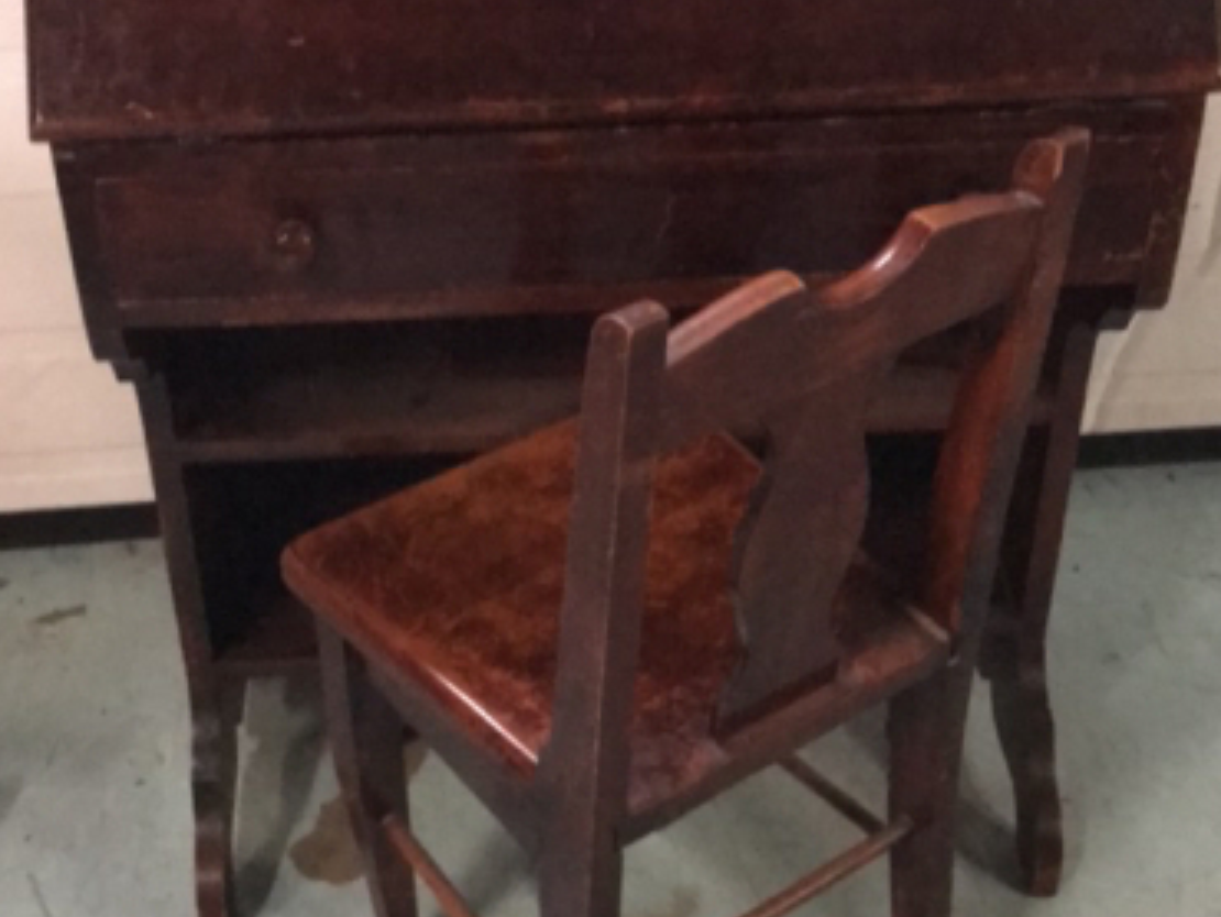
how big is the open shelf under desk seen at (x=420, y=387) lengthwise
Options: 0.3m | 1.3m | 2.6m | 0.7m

0.7m

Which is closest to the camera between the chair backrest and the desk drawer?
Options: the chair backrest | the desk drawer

the chair backrest

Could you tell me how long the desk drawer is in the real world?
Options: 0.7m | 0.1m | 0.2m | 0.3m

0.7m

